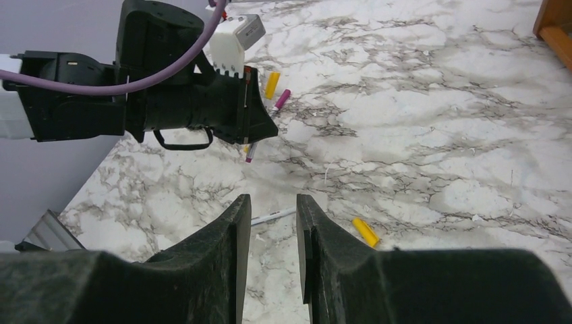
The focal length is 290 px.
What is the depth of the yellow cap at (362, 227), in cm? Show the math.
Physical size ≈ 4.0 cm
Edge pixels: (355, 218), (376, 244)
Size in pixels = √((376 − 355)² + (244 − 218)²) = 33 px
Depth = focal length × physical size / size in pixels = 290 × 4.0 / 33 = 35.2 cm
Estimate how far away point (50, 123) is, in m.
0.252
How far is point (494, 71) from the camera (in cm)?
40.9
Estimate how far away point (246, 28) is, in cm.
33.2
